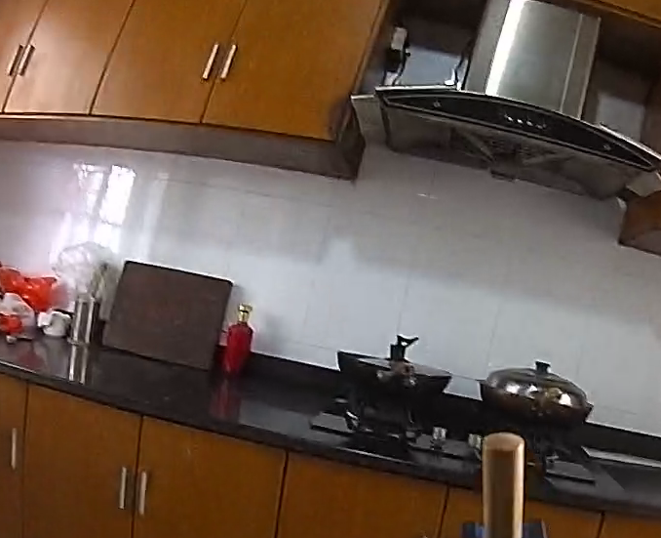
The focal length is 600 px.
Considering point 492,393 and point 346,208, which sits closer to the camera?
point 492,393

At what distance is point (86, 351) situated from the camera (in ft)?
5.908

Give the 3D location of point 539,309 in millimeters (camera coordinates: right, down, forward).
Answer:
(652, 118, 1795)

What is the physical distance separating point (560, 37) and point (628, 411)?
1200 millimetres

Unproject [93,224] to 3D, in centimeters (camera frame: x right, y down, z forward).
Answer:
(-87.9, -19.5, 208.5)

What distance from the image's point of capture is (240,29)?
1.661m

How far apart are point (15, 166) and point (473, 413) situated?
78.88 inches

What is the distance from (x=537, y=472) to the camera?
1.293 m

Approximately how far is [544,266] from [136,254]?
1.376 metres

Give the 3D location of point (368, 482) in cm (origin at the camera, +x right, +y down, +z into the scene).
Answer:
(7.3, 47.0, 127.3)

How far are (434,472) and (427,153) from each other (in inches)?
40.27

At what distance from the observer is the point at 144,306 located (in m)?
1.926

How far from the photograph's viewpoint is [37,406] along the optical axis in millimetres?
1425

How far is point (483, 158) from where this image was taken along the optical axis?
1.753 meters

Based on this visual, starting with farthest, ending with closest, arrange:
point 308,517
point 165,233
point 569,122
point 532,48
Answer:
point 165,233, point 532,48, point 569,122, point 308,517

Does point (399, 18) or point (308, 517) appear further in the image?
point (399, 18)

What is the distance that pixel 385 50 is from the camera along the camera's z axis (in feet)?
5.929

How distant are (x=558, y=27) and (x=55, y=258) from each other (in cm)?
184.9

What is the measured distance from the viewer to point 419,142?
69.50 inches

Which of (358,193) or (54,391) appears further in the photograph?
(358,193)

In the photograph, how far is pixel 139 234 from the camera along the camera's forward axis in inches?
80.50

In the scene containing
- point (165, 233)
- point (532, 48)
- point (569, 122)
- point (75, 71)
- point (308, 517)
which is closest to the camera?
point (308, 517)

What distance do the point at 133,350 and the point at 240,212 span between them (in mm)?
560
